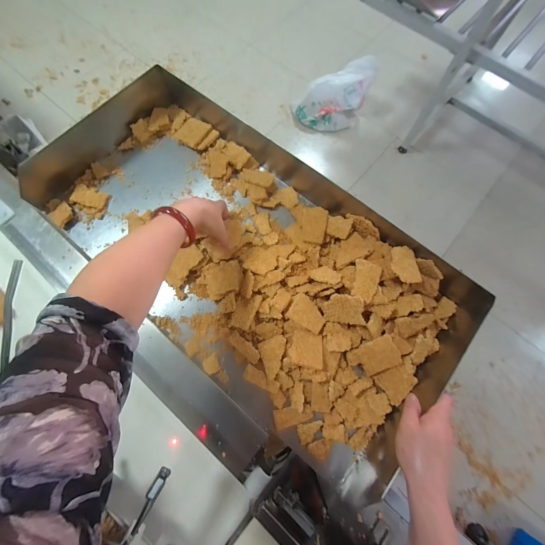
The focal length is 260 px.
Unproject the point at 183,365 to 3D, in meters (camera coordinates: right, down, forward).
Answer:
(-0.162, 0.169, 0.476)

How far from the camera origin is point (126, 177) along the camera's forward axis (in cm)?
59.6

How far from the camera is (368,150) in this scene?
148.4 cm

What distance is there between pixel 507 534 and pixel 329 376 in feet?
4.16

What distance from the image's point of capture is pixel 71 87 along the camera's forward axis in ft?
5.22

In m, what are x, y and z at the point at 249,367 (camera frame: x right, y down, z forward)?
(-0.041, 0.169, 0.466)

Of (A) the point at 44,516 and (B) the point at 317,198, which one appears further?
(B) the point at 317,198

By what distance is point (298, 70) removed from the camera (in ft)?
5.48

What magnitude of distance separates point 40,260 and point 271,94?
1588 mm

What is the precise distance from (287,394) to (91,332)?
1.112 feet

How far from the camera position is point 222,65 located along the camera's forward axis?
1.64 meters

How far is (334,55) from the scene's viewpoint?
1728 mm

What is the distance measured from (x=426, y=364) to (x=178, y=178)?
0.63 metres

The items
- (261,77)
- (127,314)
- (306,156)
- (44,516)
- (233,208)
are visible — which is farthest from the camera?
(261,77)

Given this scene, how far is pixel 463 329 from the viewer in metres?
0.47

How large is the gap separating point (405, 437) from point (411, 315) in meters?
0.20

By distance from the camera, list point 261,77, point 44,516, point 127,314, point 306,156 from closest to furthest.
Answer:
point 44,516, point 127,314, point 306,156, point 261,77

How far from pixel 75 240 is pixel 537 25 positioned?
5.884 ft

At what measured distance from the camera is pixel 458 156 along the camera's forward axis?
151.5cm

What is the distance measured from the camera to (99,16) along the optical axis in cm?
174.3

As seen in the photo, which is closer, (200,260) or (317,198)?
(200,260)

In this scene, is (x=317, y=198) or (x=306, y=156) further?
(x=306, y=156)

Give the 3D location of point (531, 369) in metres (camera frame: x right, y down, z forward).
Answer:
(1.169, 0.439, 1.179)
